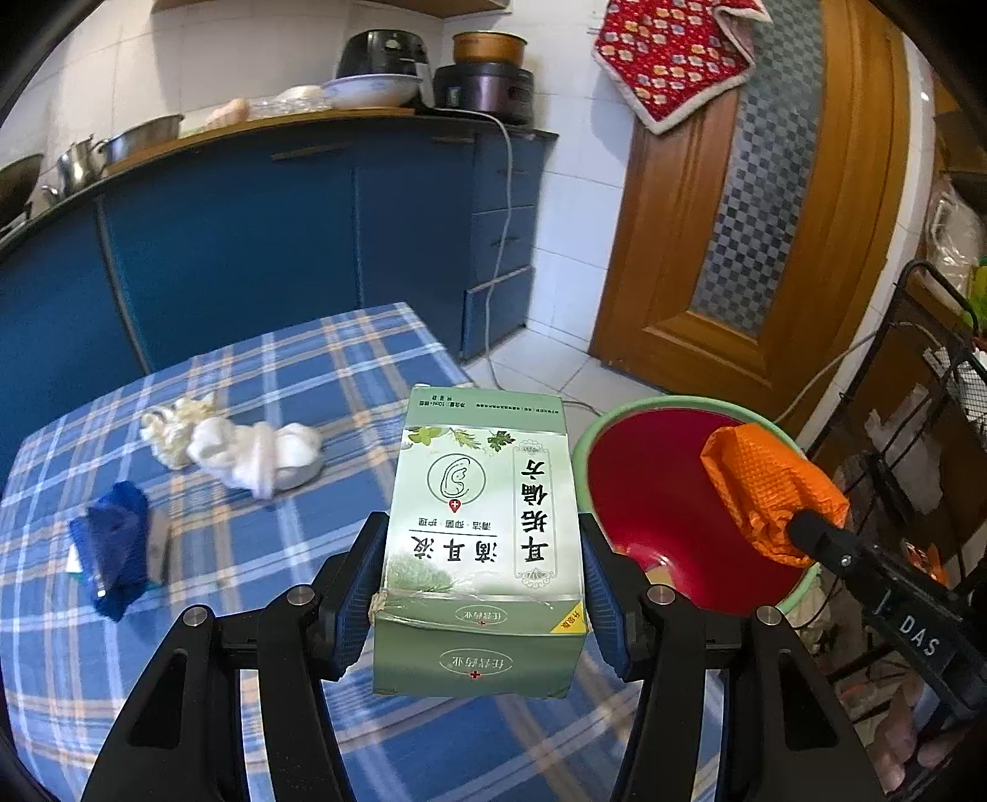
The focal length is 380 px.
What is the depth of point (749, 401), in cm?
107.3
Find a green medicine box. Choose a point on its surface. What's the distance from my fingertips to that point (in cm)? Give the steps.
Where the fingertips would meet: at (484, 521), depth ≈ 13.1 cm
Green medicine box: at (478, 605), depth ≈ 9.0 cm
Forward = object depth - fingertip depth = 9.0 - 13.1 = -4.1 cm
Right of the fingertips ≈ -0.2 cm
Down from the fingertips ≈ 1.2 cm
Distance = sqrt(forward^2 + right^2 + down^2) = sqrt((-4.1)^2 + (-0.2)^2 + 1.2^2) = 4.3 cm
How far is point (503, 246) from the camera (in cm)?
112.3
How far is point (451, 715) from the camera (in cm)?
13.2
